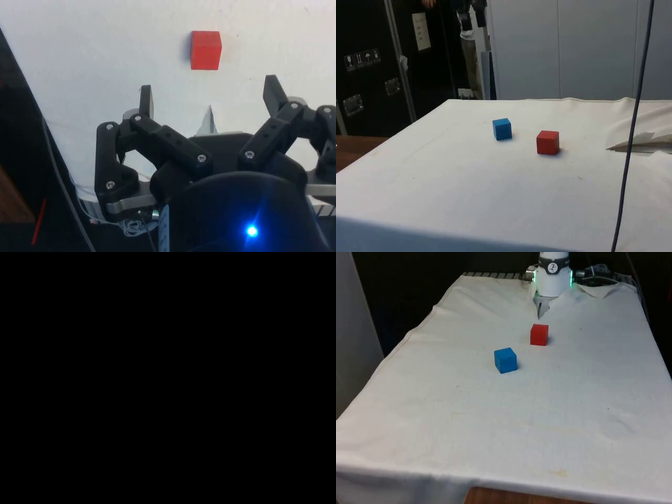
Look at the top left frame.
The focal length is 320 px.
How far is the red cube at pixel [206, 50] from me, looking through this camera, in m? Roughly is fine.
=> It's roughly 0.54 m from the lens.
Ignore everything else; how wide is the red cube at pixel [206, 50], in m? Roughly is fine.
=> That'd be about 0.05 m.
